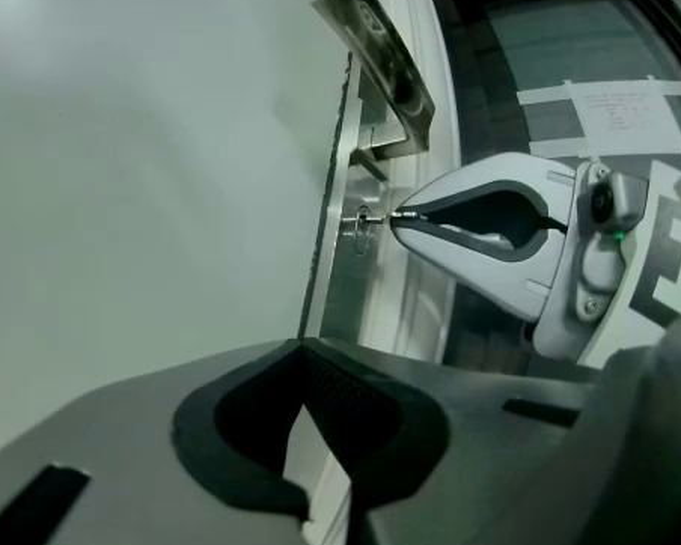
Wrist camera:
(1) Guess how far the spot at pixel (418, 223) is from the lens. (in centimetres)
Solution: 14.3 cm
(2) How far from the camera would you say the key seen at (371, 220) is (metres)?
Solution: 0.182 m
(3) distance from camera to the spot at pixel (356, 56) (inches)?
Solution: 3.3 in
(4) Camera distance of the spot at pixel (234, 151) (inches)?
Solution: 3.6 in
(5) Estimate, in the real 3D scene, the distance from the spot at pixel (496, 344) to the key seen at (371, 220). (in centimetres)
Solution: 44.3 cm
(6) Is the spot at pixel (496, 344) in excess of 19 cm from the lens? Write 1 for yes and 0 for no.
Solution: 1
